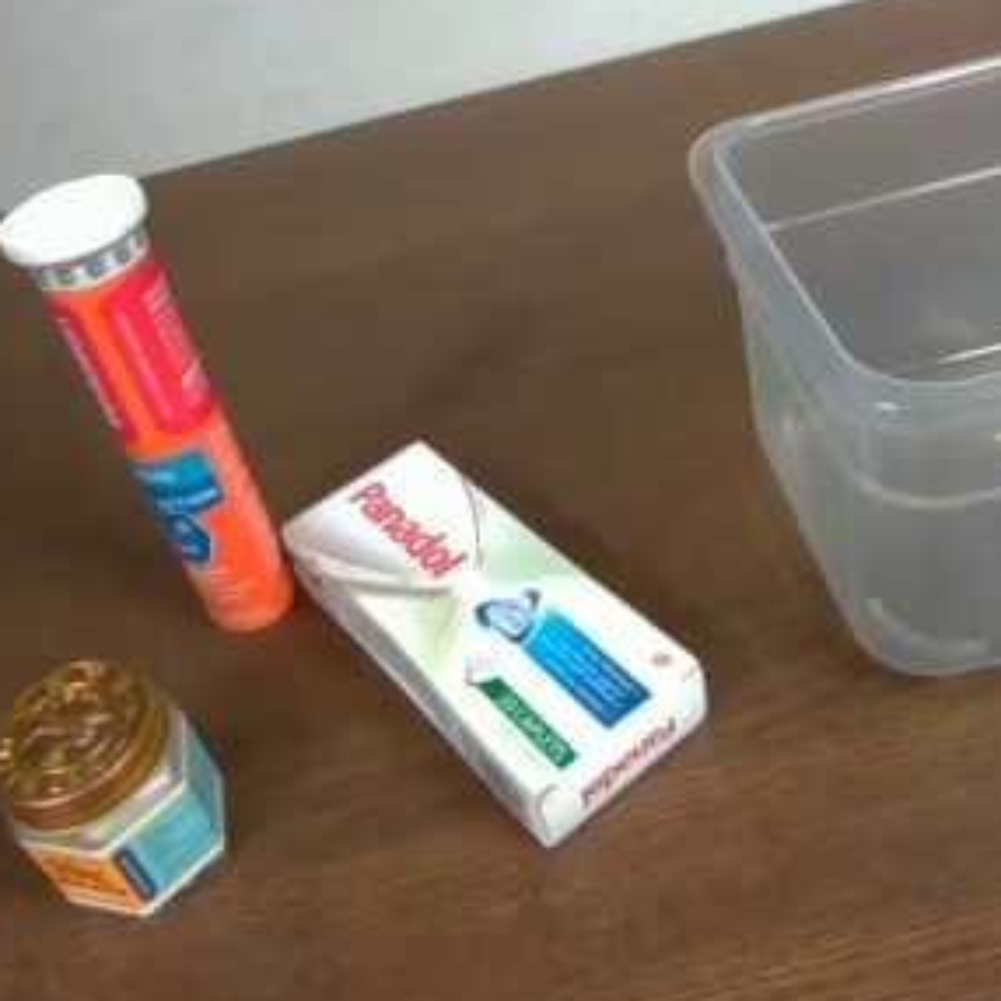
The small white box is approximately 5.2cm in width.
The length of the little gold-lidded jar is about 5.8cm.
